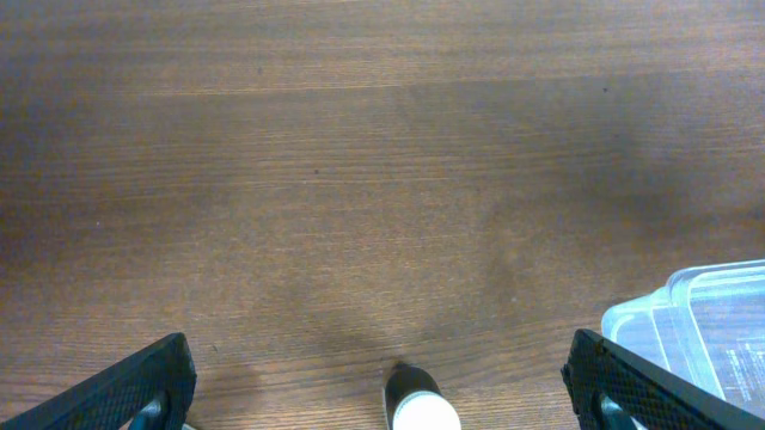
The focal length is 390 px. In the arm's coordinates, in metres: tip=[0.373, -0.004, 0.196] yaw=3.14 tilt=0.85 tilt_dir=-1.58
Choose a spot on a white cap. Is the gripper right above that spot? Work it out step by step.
White cap: at (426, 412)
Going straight down, the gripper lands at: (379, 370)
Offset right in the picture ≈ 0.021 m
Offset up in the picture ≈ -0.020 m
Picture right, in the arm's axes = (cos(yaw), sin(yaw)) = (cos(3.14), sin(3.14)) = (-1.000, 0.002)
Picture up, in the arm's axes = (-sin(yaw), cos(yaw)) = (-0.002, -1.000)
Move = offset right × picture right + offset up × picture up = 0.021 × (-1.000, 0.002) + (-0.020) × (-0.002, -1.000) = (-0.021, 0.020) m
Goal = tip + move = (0.373, -0.004) + (-0.021, 0.020) = (0.352, 0.016) m
Length of the move = √((-0.021)² + 0.020²) = 0.029 m
Lined up (within 0.02 m)? 0.029 ≥ 0.02, so no
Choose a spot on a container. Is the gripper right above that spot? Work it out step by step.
Container: at (691, 326)
Going straight down, the gripper lands at: (379, 370)
Offset right in the picture ≈ 0.171 m
Offset up in the picture ≈ 0.021 m
Picture right, in the arm's axes = (cos(yaw), sin(yaw)) = (cos(3.14), sin(3.14)) = (-1.000, 0.002)
Picture up, in the arm's axes = (-sin(yaw), cos(yaw)) = (-0.002, -1.000)
Move = offset right × picture right + offset up × picture up = 0.171 × (-1.000, 0.002) + 0.021 × (-0.002, -1.000) = (-0.171, -0.021) m
Goal = tip + move = (0.373, -0.004) + (-0.171, -0.021) = (0.202, -0.025) m
Length of the move = √((-0.171)² + (-0.021)²) = 0.172 m
Lined up (within 0.02 m)? 0.172 ≥ 0.02, so no
